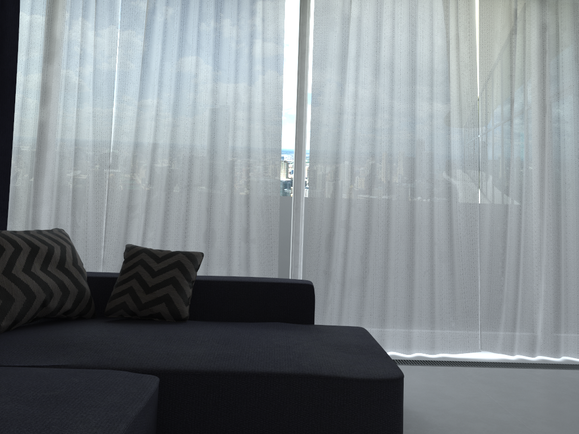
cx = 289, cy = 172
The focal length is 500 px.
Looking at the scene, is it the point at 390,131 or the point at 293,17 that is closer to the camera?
the point at 390,131

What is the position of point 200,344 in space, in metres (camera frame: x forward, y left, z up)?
(1.94, 0.35, -0.67)

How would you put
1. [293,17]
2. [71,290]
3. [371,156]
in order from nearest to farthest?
1. [71,290]
2. [371,156]
3. [293,17]

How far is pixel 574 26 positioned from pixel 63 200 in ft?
11.7

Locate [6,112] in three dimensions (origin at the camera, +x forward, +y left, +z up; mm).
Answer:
(3183, 1803, 381)

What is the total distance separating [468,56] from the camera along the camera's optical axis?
3332 millimetres

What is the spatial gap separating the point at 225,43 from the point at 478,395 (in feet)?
8.37

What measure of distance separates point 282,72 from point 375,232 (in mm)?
1217

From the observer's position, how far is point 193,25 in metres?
3.37

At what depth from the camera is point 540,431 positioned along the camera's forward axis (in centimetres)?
203

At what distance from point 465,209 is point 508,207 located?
265 millimetres

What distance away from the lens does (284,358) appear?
183 cm

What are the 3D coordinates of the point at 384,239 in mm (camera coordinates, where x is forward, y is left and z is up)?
(3196, -606, -432)

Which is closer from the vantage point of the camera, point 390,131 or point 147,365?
point 147,365

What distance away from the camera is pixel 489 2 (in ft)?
11.1

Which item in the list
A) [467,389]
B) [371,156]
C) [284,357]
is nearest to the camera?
[284,357]

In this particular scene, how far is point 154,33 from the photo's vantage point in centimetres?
331

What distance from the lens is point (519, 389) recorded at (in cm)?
255

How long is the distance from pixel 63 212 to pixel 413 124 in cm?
232

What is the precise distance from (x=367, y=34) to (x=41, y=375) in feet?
8.95

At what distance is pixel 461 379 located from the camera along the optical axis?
2.69 metres

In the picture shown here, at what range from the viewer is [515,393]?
2487mm

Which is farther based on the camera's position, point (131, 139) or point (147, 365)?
point (131, 139)
